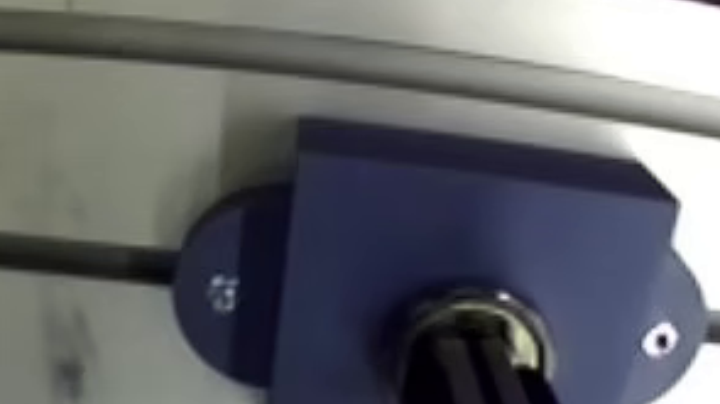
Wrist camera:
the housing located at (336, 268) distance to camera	7.0 in
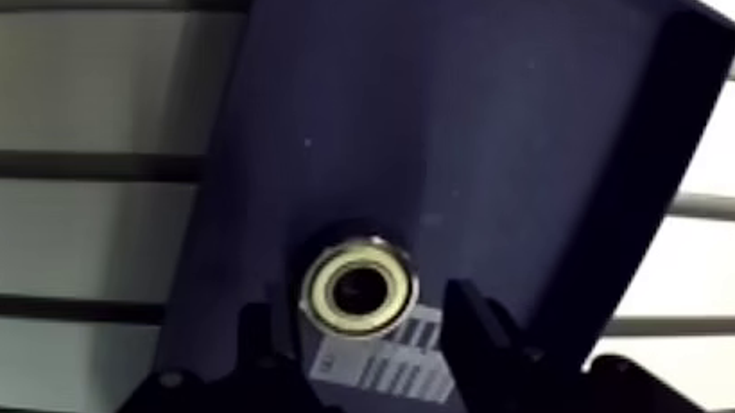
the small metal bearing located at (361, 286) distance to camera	7.8 in
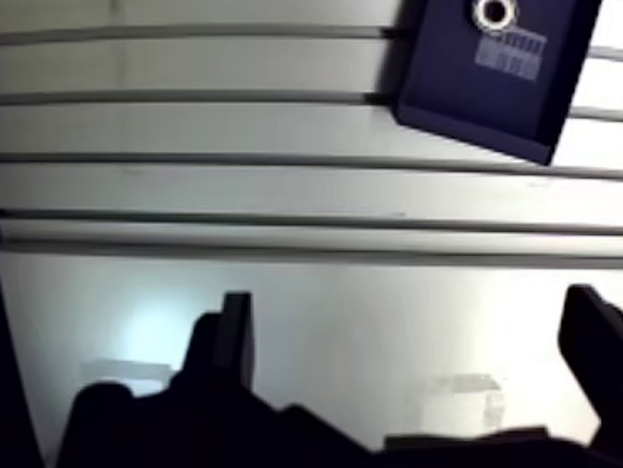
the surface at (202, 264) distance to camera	20.3 in
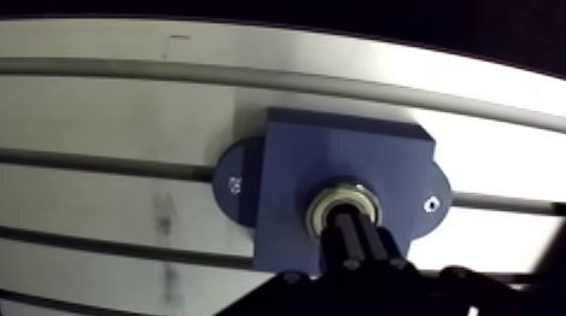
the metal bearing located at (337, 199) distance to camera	7.7 in
